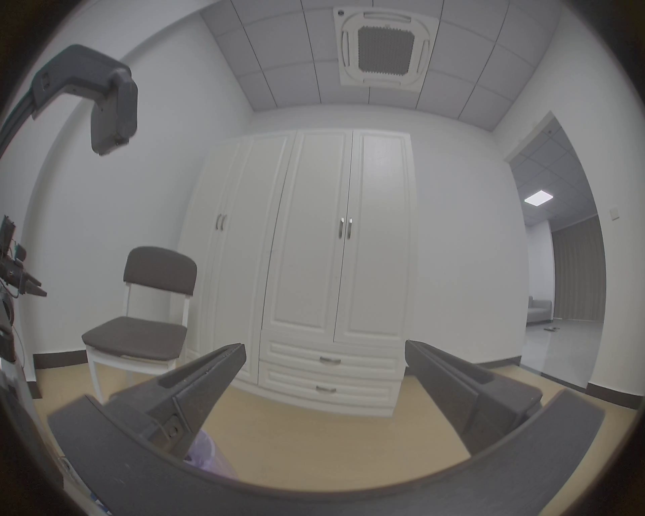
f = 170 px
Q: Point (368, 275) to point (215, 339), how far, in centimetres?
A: Approximately 100.7 cm.
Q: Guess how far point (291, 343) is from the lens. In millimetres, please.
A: Depth: 868 mm.
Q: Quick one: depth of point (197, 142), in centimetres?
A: Approximately 123.2 cm.
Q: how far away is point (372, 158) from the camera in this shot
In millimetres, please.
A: Around 977 mm.
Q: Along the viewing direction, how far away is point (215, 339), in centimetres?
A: Roughly 93.0 cm.
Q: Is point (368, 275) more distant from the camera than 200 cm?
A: no
